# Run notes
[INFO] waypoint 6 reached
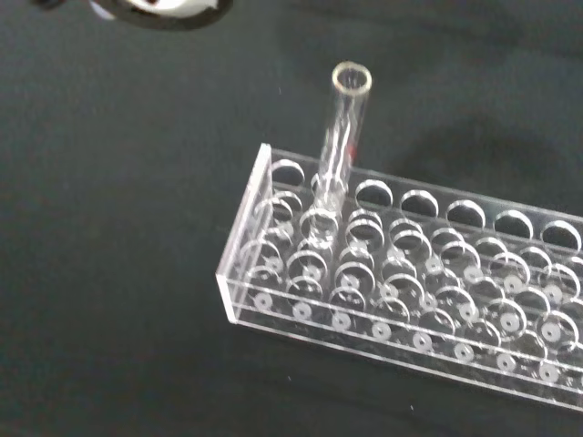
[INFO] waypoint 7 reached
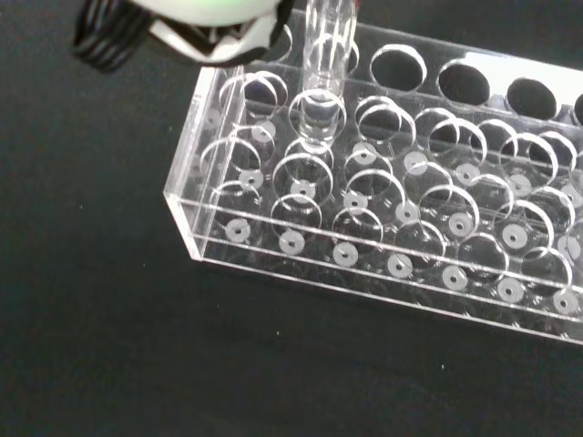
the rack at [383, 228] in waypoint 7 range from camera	24.0 cm.
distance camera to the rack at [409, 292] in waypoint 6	33.1 cm.
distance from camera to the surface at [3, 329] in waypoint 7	22.5 cm.
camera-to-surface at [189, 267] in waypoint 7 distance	23.8 cm.
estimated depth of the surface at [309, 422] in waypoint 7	22.1 cm.
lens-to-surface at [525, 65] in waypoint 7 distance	19.5 cm.
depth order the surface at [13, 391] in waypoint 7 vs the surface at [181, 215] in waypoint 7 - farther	The surface at [13, 391] in waypoint 7.
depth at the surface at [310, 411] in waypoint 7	22.3 cm.
